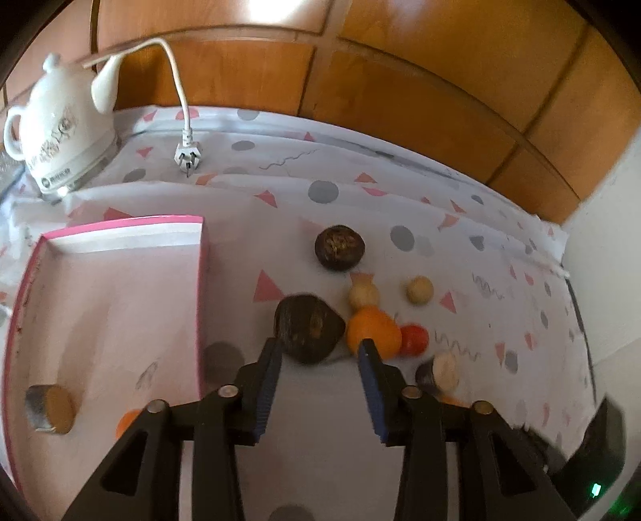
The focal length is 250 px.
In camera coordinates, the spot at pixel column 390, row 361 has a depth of 18 centimetres.
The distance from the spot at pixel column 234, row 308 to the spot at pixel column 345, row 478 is 14 centimetres.
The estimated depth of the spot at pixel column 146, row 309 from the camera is 14 centimetres.
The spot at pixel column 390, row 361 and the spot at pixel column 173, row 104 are 44 centimetres apart.
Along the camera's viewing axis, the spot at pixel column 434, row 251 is 26 centimetres out.
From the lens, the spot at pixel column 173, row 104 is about 26 centimetres away.
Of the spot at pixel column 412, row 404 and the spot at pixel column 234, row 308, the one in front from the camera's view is the spot at pixel column 412, row 404.
